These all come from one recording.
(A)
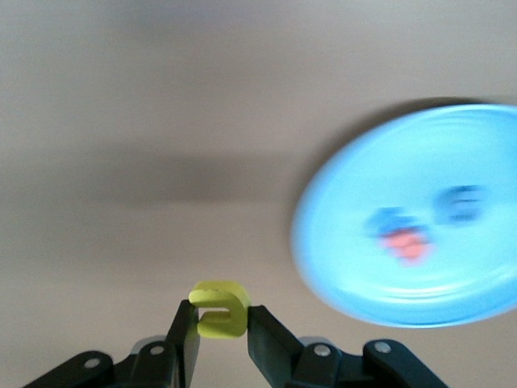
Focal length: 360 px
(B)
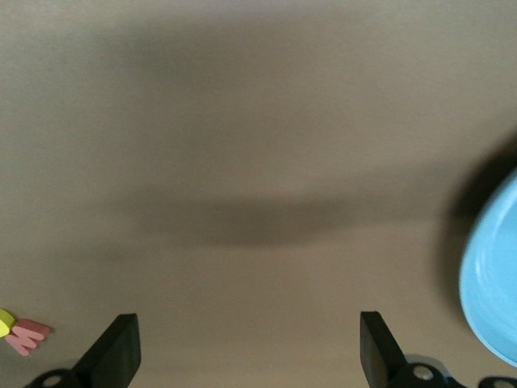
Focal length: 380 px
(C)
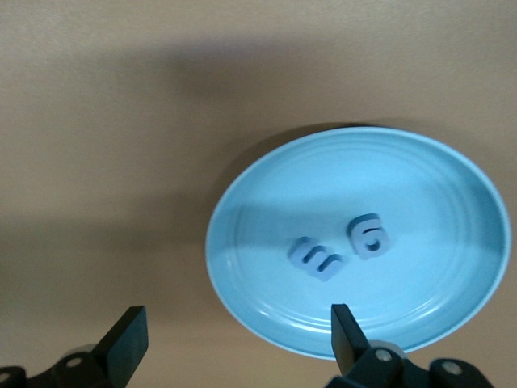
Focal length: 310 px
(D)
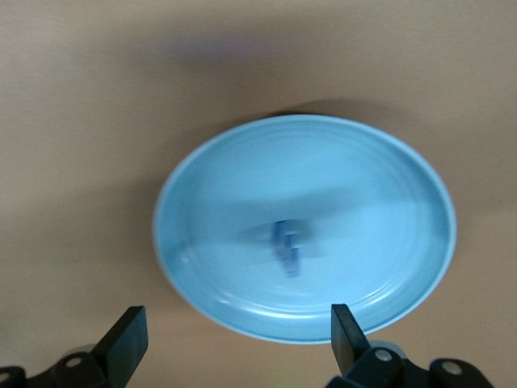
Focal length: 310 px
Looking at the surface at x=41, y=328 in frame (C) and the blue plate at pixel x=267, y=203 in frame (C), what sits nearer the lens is the blue plate at pixel x=267, y=203 in frame (C).
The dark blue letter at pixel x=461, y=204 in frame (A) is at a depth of 263 millimeters.
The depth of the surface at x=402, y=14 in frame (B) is 175 millimeters.
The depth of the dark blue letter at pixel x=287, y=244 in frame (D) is 229 millimeters.
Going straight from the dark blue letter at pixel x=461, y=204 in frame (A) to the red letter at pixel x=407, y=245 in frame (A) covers 49 millimeters.
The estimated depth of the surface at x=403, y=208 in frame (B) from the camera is 225 millimeters.
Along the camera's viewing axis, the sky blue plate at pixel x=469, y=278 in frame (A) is 299 millimeters out.
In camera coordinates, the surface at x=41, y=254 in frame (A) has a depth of 329 millimeters.
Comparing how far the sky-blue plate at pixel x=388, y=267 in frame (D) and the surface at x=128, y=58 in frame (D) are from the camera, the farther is the sky-blue plate at pixel x=388, y=267 in frame (D).
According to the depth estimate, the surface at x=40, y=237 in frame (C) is 266 millimeters from the camera.
